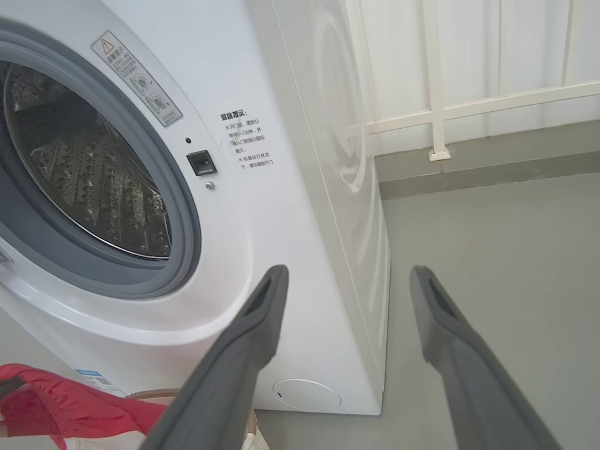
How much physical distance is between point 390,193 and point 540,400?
71.5cm

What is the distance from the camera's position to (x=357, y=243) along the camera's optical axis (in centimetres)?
40.6

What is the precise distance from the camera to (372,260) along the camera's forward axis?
1.617 feet

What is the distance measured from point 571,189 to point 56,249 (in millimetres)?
1198

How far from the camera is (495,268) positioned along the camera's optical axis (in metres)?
0.650

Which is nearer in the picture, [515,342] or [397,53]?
[515,342]

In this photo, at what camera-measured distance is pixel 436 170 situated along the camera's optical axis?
954 mm

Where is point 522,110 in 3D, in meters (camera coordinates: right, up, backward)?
(0.747, 0.389, -0.934)

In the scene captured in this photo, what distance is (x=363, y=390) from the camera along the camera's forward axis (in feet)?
1.323

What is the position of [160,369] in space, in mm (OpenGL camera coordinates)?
(-218, -229, -508)

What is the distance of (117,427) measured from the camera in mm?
314

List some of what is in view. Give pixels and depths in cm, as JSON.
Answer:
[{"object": "white railing", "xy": [501, 93], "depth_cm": 85.4}]

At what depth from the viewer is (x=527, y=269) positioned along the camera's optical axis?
616 millimetres

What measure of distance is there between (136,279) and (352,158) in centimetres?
34.1

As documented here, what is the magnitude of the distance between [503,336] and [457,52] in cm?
79.0

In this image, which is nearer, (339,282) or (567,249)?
(339,282)

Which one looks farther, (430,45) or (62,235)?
(430,45)

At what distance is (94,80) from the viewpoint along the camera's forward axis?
268 millimetres
